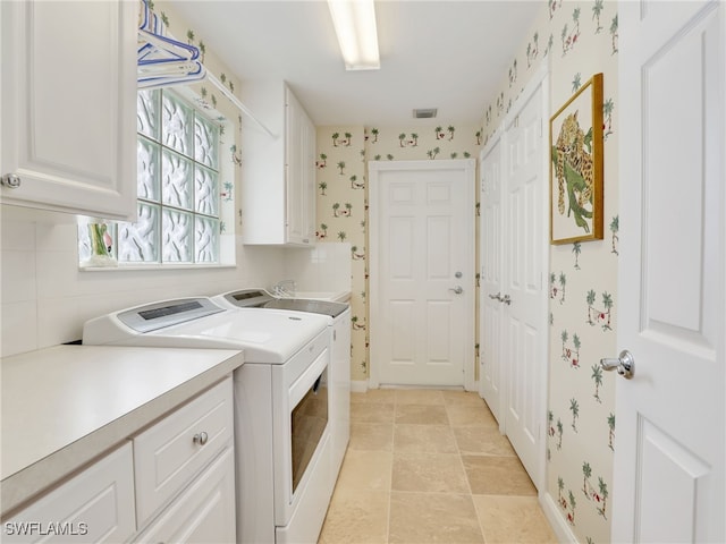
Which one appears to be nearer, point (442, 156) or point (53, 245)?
point (53, 245)

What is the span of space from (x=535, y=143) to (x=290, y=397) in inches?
64.7

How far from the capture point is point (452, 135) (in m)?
3.22

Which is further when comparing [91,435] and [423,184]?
[423,184]

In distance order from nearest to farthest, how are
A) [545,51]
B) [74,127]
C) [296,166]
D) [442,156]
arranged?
[74,127] < [545,51] < [296,166] < [442,156]

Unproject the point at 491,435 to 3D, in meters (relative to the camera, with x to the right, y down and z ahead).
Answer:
(0.86, 1.10, 2.42)

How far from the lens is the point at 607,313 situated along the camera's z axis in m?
1.17

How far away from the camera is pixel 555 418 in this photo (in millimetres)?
1585

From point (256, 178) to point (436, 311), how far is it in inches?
75.4

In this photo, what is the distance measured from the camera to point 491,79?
2.44 meters

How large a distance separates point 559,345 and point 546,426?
0.43m

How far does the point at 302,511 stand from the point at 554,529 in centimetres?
112

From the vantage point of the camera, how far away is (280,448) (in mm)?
1075

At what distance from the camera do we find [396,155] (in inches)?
129

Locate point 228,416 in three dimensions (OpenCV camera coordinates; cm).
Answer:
(-38, 40, 101)

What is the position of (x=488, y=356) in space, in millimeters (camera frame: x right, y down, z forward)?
(998, 673, 2877)

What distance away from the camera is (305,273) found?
3307mm

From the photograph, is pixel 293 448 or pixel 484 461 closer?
pixel 293 448

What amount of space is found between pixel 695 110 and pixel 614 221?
22.2 inches

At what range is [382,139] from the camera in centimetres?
329

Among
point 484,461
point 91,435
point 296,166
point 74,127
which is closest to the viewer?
point 91,435

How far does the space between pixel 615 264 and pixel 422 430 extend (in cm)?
184

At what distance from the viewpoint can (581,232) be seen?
1303 millimetres
